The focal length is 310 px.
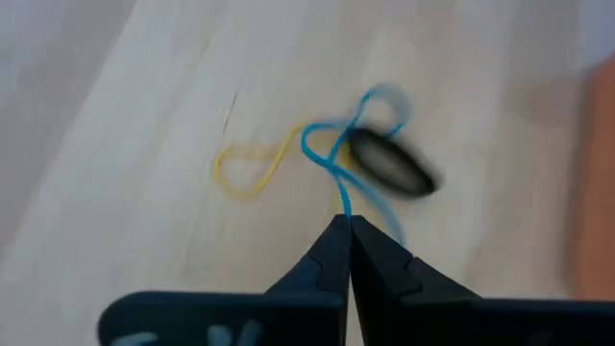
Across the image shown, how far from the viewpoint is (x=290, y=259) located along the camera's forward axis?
0.548ft

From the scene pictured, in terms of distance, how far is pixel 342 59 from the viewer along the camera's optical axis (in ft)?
0.629

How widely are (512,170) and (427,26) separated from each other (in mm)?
109

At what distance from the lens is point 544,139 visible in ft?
0.673

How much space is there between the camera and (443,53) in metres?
0.204

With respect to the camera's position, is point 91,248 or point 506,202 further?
point 506,202

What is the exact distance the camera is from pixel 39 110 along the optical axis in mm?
160

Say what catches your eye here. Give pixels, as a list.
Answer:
- bluish band (332, 159)

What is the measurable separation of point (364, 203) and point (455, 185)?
6.0cm

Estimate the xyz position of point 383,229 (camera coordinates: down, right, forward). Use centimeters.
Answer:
(3.0, 4.2, 17.8)

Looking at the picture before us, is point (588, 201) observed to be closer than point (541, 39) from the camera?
Yes

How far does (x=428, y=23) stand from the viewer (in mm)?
206

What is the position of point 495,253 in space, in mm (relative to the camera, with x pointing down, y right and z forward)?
(46, 112, 186)

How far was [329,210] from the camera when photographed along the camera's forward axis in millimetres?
175

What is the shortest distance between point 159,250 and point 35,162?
76mm

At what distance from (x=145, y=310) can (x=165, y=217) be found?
0.138 metres

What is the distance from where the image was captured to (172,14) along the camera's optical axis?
0.589 ft
